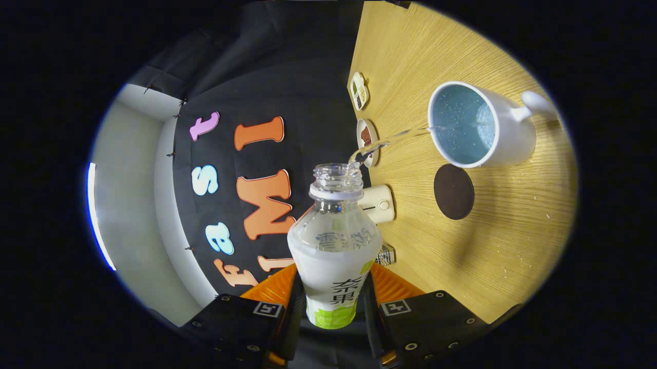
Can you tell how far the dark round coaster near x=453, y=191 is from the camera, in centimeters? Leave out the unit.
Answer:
21
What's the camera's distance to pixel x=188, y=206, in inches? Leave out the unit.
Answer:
32
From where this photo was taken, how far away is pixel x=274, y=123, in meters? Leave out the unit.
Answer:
0.78
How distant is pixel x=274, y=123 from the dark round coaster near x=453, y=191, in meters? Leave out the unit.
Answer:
0.85
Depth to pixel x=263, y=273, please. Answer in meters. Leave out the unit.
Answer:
0.80
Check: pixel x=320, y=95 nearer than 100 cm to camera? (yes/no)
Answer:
Yes
